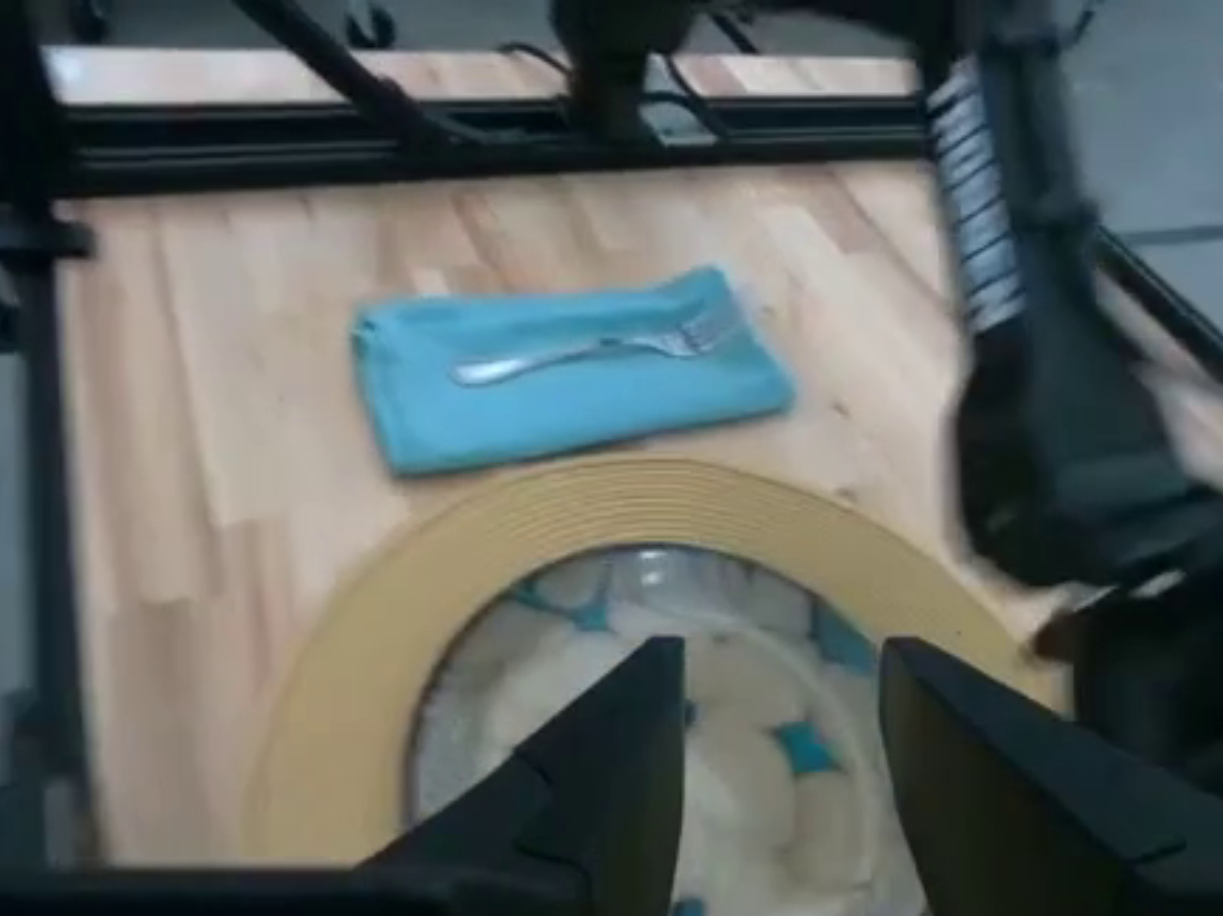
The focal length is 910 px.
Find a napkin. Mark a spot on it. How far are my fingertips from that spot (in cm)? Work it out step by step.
Where the fingertips would meet: pixel (786, 670), depth ~ 10.9 cm
Napkin: pixel (618, 395), depth ~ 51.6 cm
Forward = object depth - fingertip depth = 51.6 - 10.9 = 40.7 cm
Right of the fingertips ~ -5.6 cm
Down from the fingertips ~ -8.6 cm
Straight-line distance = sqrt(forward**2 + right**2 + down**2) = sqrt(40.7**2 + (-5.6)**2 + (-8.6)**2) = 42.0 cm
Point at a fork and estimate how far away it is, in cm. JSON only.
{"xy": [680, 342], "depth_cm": 56.0}
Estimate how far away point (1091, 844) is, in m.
0.060
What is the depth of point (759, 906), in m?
0.346
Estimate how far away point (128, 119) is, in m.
0.568
